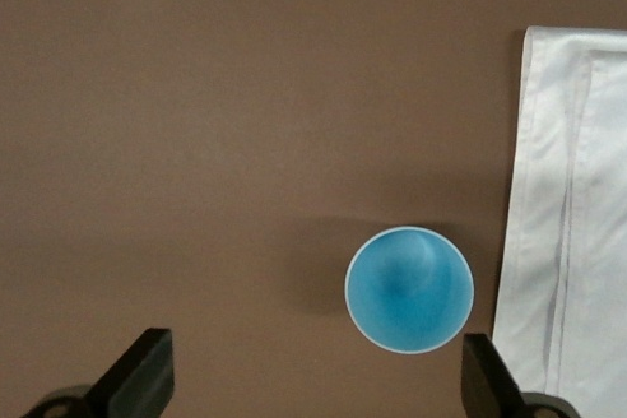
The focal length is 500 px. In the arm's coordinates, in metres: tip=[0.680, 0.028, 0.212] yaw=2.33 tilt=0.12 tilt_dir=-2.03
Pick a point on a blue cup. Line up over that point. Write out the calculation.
Blue cup: at (409, 288)
Going straight down, the gripper lands at: (348, 255)
Gap right in the picture ≈ 0.046 m
Gap up in the picture ≈ -0.026 m
Picture right, in the arm's axes = (cos(yaw), sin(yaw)) = (cos(2.33), sin(2.33)) = (-0.688, 0.725)
Picture up, in the arm's axes = (-sin(yaw), cos(yaw)) = (-0.725, -0.688)
Move = gap right × picture right + gap up × picture up = 0.046 × (-0.688, 0.725) + (-0.026) × (-0.725, -0.688) = (-0.013, 0.051) m
Target = tip + move = (0.680, 0.028) + (-0.013, 0.051) = (0.667, 0.079) m
Length of the move = √((-0.013)² + 0.051²) = 0.053 m
Already lined up (within 0.02 m)? 0.053 ≥ 0.02, so no
